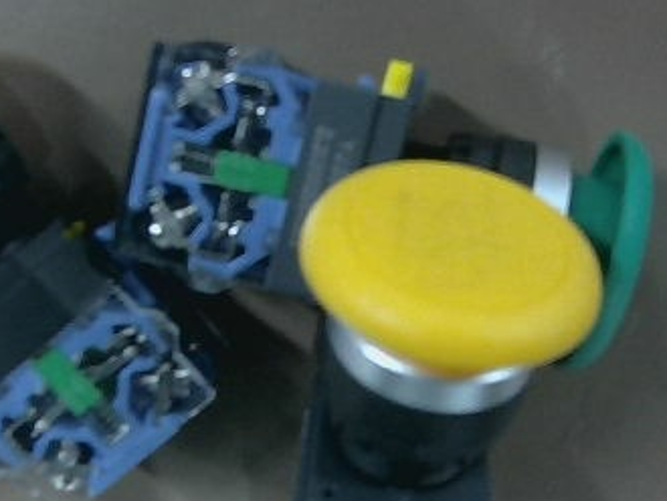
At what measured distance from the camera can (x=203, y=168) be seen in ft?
0.459

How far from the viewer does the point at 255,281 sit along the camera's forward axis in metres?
0.143

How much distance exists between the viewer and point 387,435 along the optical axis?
0.125 m

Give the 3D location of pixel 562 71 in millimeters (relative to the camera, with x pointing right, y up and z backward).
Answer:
(40, 31, -164)

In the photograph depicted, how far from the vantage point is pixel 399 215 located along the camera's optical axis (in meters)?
0.119

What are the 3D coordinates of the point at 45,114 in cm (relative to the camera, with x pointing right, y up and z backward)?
(-5.1, 2.4, -16.6)

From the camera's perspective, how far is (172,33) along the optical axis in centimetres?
16.4

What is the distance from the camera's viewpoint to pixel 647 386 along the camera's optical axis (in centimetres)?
17.2

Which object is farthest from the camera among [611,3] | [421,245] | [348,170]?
[611,3]

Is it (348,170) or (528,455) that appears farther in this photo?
(528,455)

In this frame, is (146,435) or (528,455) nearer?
(146,435)

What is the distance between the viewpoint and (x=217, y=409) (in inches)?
6.84

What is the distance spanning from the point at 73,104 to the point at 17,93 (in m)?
0.010

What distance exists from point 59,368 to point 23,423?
1.1 cm

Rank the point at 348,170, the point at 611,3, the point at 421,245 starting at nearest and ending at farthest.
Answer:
1. the point at 421,245
2. the point at 348,170
3. the point at 611,3

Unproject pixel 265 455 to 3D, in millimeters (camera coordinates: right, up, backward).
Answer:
(-13, -39, -175)

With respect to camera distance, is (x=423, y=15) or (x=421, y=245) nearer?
(x=421, y=245)

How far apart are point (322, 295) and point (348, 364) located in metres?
0.011

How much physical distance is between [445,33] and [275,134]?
1.65 inches

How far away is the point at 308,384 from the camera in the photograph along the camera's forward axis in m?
0.173

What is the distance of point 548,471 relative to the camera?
175 mm

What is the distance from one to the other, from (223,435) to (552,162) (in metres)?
0.079

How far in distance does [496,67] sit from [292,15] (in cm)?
3.7
